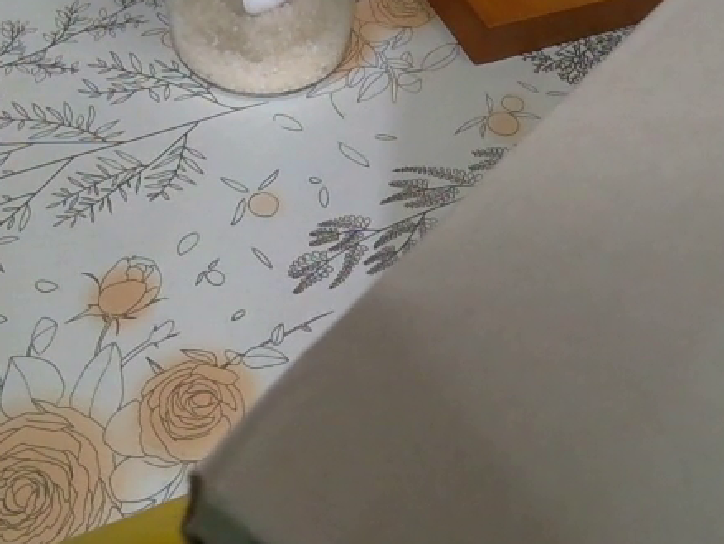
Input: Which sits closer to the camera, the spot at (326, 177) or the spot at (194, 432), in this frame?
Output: That's the spot at (194, 432).
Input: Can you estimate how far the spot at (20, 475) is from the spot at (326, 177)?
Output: 11.7 cm
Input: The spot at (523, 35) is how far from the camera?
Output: Looks like 23.4 cm.
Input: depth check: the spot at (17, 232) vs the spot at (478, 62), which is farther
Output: I think the spot at (478, 62).
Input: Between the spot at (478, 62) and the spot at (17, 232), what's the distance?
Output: That's roughly 16.5 cm.
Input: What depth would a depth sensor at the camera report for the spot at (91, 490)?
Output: Looks like 15.2 cm.
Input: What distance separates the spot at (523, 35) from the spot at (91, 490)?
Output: roughly 20.3 cm
